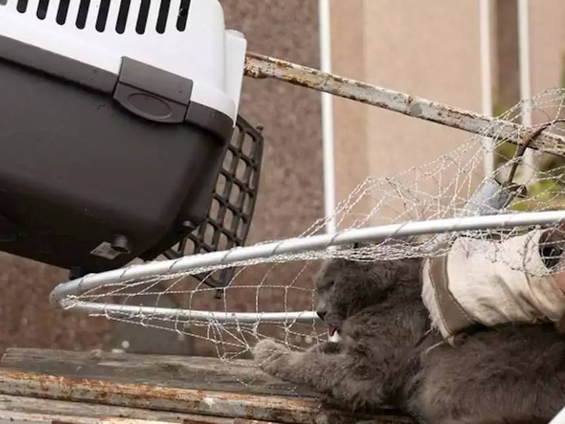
- What distance separates the point at (107, 165) from the camera?
- ~97 cm
- What distance is the point at (327, 167) from the camera at?
- ~184 cm
- Could you figure out which of the pet carrier door grate and the beige work glove is farther away?
- The pet carrier door grate
- Need to know how much deeper the point at (299, 105) is than the rusty metal pipe at (458, 120).
- ~61 cm
